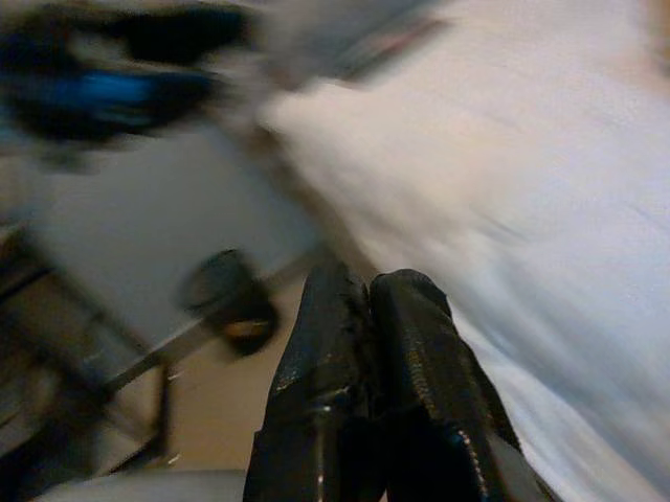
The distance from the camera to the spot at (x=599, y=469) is 10 inches.
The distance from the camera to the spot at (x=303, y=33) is 35 inches.
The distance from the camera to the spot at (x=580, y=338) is 10 inches.
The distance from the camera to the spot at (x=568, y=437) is 10 inches.
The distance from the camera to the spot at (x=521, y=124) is 15 inches.
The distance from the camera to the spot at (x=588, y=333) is 10 inches.
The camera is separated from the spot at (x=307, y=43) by 35 inches.
